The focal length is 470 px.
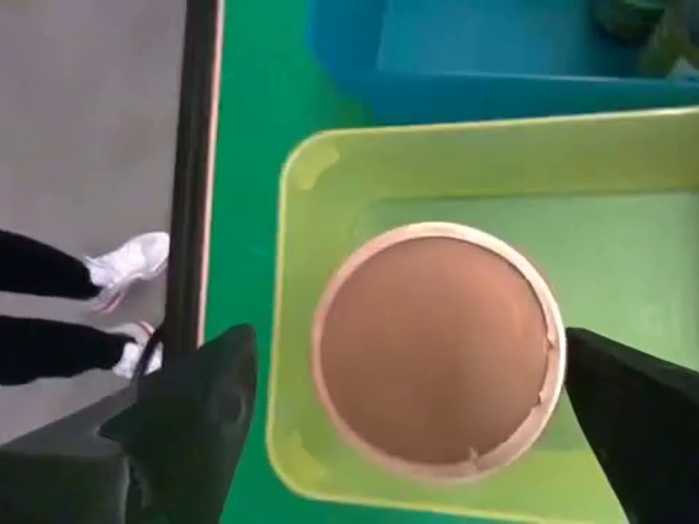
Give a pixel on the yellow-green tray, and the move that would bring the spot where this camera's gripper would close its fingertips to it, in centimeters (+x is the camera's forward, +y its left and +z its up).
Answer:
(321, 175), offset (8.1, 2.5, 5.4)

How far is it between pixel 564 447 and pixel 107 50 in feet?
4.989

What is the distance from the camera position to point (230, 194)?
0.840 ft

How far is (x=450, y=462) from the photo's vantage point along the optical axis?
0.088 metres

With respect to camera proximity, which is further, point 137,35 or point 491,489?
point 137,35

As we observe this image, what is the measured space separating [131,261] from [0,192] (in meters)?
0.579

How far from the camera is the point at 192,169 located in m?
0.264

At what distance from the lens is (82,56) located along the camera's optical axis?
1.349 meters

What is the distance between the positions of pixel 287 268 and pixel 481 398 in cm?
10.1

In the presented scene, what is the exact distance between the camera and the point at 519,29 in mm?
223

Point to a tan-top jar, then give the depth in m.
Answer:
[434, 350], 0.094 m

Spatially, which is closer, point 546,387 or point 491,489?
point 546,387

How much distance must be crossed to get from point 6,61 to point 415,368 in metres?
1.801

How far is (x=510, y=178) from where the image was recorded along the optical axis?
199 millimetres

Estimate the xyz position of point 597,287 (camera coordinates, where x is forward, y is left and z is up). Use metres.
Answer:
(0.197, -0.106, -0.011)

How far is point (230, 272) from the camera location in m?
0.250

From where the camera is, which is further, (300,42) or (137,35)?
(137,35)

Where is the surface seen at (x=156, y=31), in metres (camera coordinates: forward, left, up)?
(1.289, 0.518, 0.622)

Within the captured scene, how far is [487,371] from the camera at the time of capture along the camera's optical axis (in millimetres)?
90
